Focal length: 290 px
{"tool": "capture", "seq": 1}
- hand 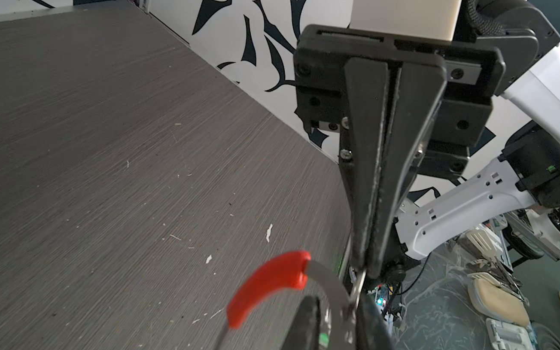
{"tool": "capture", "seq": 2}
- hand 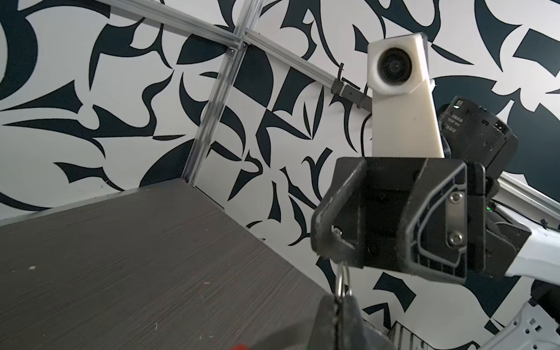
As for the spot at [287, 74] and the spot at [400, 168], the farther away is the spot at [287, 74].
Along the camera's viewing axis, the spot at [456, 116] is 8.8 inches out.
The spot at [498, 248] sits 9.4 inches from the camera.
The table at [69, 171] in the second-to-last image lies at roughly 18.4 inches from the camera.
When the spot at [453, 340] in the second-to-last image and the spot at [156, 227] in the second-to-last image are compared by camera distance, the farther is the spot at [453, 340] in the second-to-last image.
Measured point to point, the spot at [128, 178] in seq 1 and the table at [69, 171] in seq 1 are 2.7 inches apart.
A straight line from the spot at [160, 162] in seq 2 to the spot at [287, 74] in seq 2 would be 16.3 inches long.
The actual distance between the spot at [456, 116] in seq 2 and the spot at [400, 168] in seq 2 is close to 4.0 inches.
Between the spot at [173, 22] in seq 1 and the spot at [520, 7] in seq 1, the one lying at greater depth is the spot at [173, 22] in seq 1.
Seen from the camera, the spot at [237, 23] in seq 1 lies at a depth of 28.4 inches.
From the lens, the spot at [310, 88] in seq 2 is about 29.8 inches away.
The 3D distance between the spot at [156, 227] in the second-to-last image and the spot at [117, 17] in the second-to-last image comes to 19.4 inches.
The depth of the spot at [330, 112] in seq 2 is 29.1 inches.
